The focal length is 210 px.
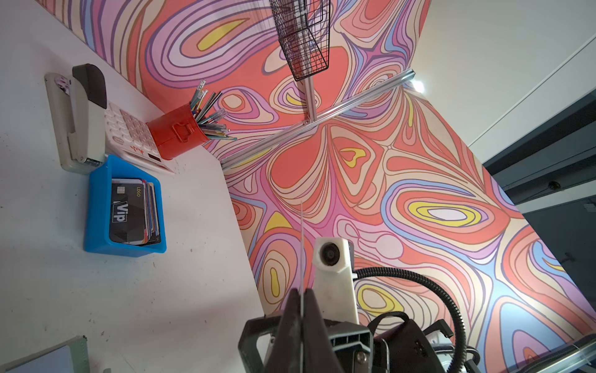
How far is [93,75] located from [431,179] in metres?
0.957

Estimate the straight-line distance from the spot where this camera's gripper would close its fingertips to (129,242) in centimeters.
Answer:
29.0

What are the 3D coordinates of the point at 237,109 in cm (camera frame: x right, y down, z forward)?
(-22.3, -24.9, 74.9)

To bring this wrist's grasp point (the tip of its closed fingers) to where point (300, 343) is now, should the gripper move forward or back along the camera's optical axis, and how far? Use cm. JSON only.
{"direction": "back", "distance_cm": 2.6}

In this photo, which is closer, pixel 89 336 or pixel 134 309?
pixel 89 336

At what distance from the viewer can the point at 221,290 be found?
0.499m

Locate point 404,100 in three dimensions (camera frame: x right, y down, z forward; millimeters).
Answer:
(475, -355, 947)

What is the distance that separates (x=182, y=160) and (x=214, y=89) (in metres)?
0.234

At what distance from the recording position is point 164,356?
295 mm

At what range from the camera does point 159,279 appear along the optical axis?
0.341 meters

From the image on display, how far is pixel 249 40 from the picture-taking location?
1.898 feet

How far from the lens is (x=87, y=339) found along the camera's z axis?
0.221 m

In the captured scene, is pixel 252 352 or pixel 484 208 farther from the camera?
pixel 484 208

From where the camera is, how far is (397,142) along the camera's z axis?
0.874 metres

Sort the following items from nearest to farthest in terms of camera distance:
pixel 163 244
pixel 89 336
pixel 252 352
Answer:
pixel 252 352 < pixel 89 336 < pixel 163 244

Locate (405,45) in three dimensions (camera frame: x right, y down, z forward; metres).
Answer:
(0.435, -0.531, 0.853)

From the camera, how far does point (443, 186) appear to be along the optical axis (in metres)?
0.784

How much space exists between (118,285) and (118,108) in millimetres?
301

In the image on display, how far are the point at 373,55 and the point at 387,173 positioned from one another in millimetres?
439

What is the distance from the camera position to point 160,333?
1.000ft

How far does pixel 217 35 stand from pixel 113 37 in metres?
0.217

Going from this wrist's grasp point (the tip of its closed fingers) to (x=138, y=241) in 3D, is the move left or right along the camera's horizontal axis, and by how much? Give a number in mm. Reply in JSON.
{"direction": "left", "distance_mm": 218}

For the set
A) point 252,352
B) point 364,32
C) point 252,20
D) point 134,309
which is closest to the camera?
point 252,352

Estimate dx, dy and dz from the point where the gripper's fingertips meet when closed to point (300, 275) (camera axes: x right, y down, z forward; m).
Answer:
(0.005, 0.266, 0.678)

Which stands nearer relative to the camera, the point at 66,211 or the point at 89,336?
the point at 89,336

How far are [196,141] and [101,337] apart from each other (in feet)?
1.174

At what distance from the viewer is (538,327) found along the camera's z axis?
0.627 meters
